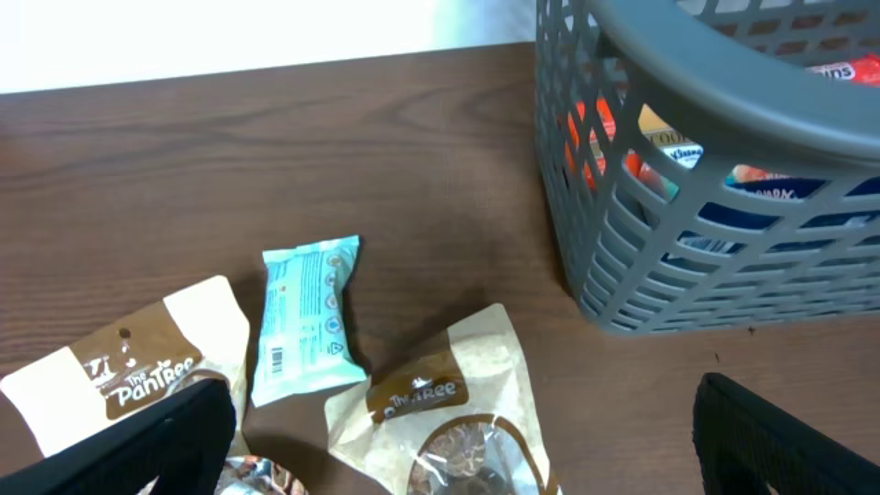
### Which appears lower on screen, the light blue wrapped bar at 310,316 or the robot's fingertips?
the robot's fingertips

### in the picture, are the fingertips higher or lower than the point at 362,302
lower

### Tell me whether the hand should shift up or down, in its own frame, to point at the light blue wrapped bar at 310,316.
down

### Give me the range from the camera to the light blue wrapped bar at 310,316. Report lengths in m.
around 0.340m

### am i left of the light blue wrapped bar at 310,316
nope

